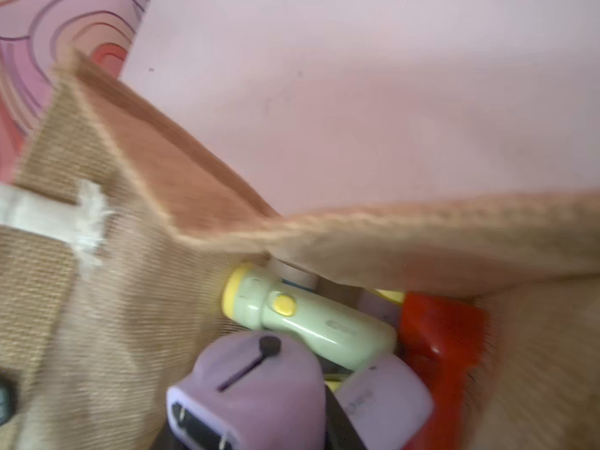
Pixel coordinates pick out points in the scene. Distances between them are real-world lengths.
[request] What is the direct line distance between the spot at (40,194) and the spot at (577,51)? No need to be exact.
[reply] About 394 mm.
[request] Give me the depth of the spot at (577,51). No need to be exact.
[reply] Roughly 282 mm.
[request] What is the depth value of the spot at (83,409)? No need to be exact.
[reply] Depth: 125 mm.
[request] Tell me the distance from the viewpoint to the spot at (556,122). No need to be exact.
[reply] Estimated at 272 mm.
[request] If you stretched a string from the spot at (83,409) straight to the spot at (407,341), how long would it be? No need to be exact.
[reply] About 192 mm, straight-line.
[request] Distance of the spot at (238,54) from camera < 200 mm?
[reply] Nope
